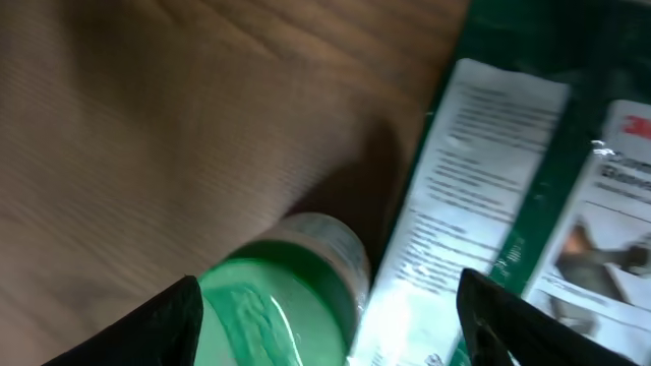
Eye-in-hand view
Q1. Which way should the end effector shift to line up with the green packet, left or right?
A1. right

Q2. Give me the range from the camera to the green packet.
A2. about 15cm

